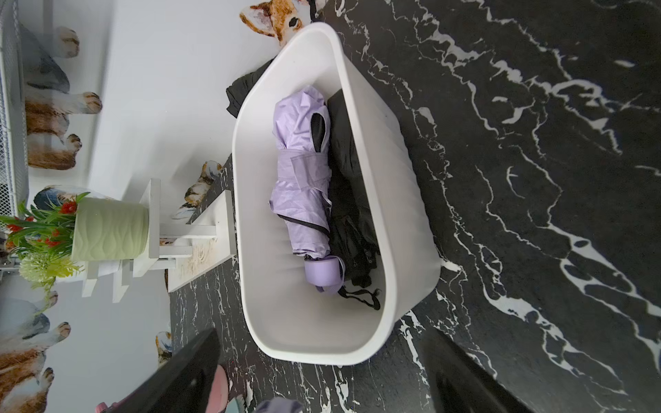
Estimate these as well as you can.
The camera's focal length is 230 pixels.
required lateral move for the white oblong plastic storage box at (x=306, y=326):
Left.
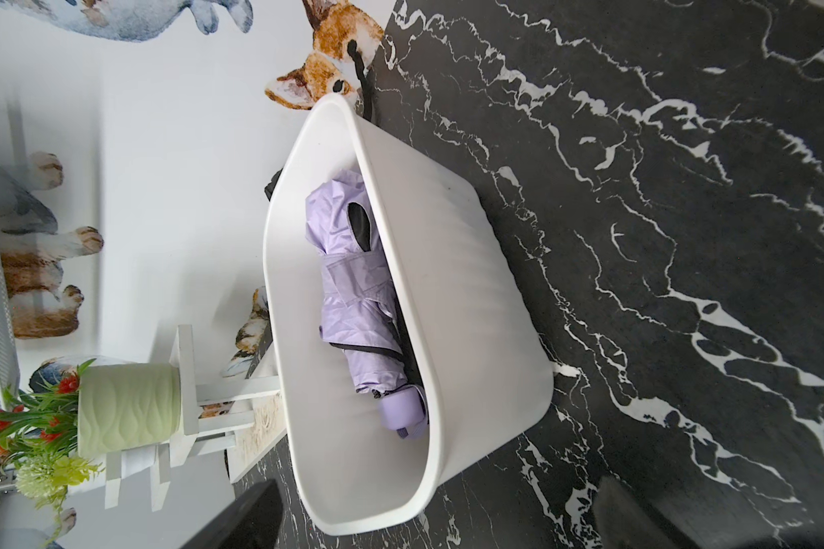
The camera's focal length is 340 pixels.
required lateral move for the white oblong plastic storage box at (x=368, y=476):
Left.
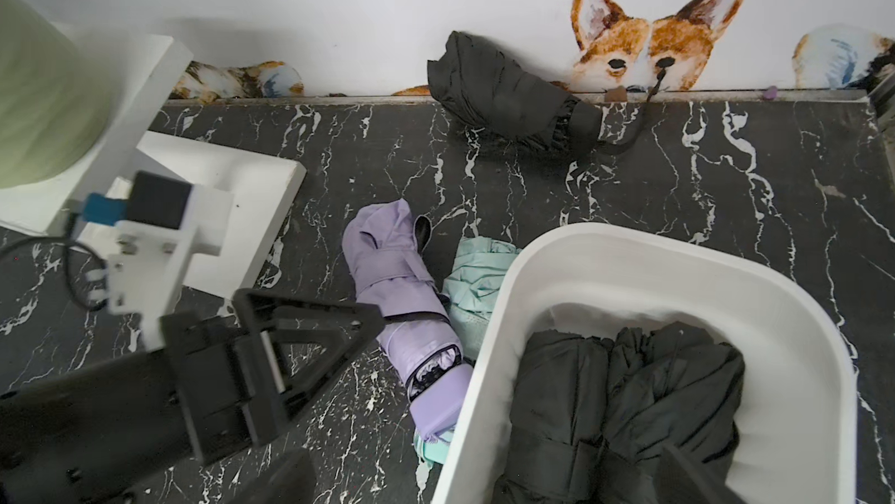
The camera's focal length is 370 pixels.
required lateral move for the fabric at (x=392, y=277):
Left.
